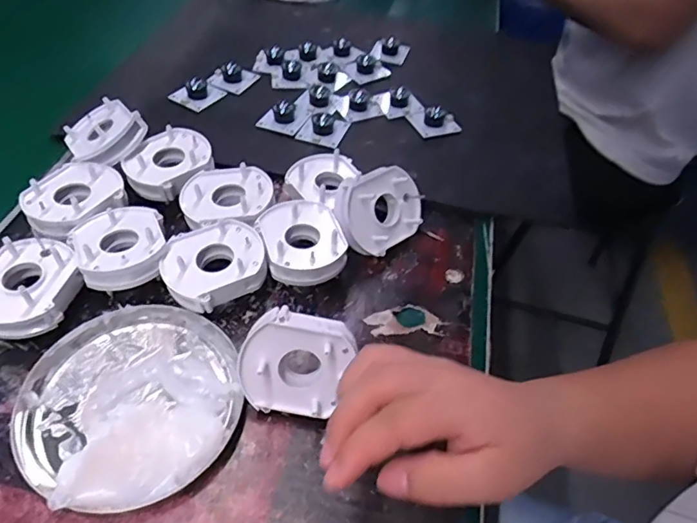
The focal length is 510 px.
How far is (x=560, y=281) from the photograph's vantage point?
3.693 feet

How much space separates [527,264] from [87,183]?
92.3 cm

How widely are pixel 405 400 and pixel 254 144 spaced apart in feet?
1.119

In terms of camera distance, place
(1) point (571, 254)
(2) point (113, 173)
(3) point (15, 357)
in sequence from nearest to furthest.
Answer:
(3) point (15, 357) → (2) point (113, 173) → (1) point (571, 254)

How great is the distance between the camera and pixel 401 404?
0.233m

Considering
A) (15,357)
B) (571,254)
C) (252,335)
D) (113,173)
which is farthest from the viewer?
(571,254)

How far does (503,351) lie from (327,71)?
0.866m

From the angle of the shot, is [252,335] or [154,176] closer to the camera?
[252,335]

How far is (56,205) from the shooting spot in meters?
0.376

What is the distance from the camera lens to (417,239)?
1.385 ft

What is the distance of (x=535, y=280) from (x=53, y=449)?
1018 mm

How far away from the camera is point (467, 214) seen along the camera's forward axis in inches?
17.85

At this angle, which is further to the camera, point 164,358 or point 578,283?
point 578,283

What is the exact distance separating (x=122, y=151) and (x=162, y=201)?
56 millimetres

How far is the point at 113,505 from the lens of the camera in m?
0.268

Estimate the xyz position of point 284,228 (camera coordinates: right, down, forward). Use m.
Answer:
(-0.048, -0.025, 0.379)

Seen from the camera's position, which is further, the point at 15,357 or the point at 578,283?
the point at 578,283

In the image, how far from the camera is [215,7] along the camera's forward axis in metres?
0.681

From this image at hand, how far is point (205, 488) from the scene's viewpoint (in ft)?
0.946

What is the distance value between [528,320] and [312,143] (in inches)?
33.79

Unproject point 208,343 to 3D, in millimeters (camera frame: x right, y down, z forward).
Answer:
(-95, 56, 348)

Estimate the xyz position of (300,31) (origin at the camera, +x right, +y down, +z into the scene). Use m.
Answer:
(-0.061, -0.293, 0.651)

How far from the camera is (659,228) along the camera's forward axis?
110.4cm
